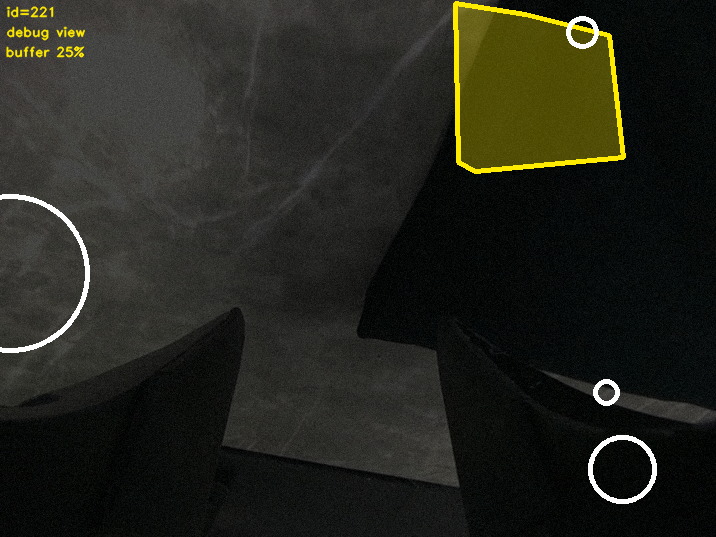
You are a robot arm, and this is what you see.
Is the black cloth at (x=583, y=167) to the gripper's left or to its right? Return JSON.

{"result": "right"}

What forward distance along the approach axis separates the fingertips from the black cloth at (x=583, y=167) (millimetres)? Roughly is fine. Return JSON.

{"result_mm": 51}

